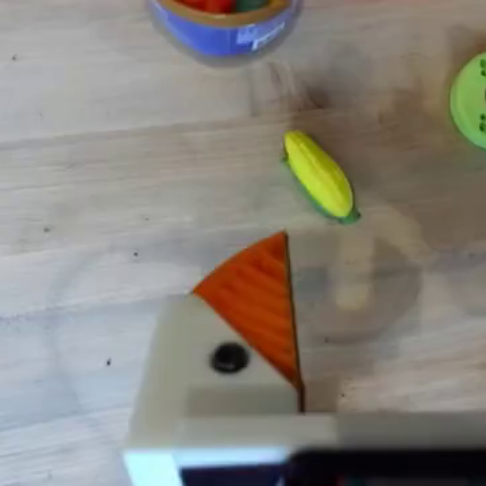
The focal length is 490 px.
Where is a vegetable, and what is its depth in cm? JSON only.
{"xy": [319, 176], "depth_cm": 39.8}
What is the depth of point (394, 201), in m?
0.45
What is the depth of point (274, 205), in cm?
43.8
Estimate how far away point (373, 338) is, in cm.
43.4
